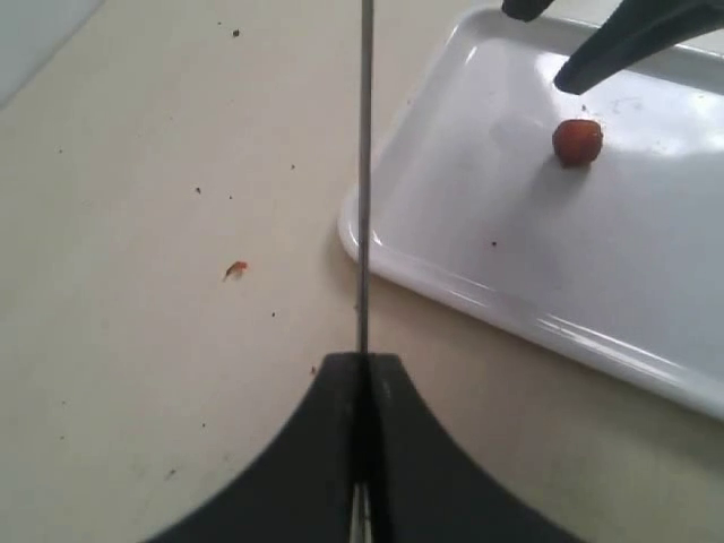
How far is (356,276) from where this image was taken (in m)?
0.27

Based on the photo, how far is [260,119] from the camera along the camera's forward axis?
0.33m

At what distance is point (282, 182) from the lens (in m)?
0.30

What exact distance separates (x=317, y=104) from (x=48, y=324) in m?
0.18

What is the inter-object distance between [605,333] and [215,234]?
194mm

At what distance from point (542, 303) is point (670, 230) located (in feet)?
0.24

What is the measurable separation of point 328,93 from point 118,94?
5.29 inches

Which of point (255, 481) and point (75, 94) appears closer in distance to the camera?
point (255, 481)

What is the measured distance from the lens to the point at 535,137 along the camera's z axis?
0.30m

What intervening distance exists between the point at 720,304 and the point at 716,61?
14.3 centimetres

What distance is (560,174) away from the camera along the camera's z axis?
28.5 cm

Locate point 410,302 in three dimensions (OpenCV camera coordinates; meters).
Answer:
(0.024, 0.026, 0.261)

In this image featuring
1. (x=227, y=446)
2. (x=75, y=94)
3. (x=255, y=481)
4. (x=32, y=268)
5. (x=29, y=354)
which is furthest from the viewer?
(x=75, y=94)

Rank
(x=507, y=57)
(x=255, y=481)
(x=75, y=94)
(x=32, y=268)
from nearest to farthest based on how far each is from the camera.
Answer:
(x=255, y=481) → (x=32, y=268) → (x=507, y=57) → (x=75, y=94)

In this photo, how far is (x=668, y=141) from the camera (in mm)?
288

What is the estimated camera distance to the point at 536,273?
0.855 feet

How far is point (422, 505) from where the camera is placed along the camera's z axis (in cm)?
6.6

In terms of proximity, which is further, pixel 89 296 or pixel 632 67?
pixel 632 67

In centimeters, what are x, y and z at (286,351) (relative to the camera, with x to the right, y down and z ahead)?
(-3.3, 4.8, 25.6)

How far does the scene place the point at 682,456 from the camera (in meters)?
0.22

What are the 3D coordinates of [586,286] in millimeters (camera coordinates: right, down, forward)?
(103, 18, 254)

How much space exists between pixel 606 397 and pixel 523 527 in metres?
0.19

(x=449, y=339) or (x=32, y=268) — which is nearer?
(x=449, y=339)
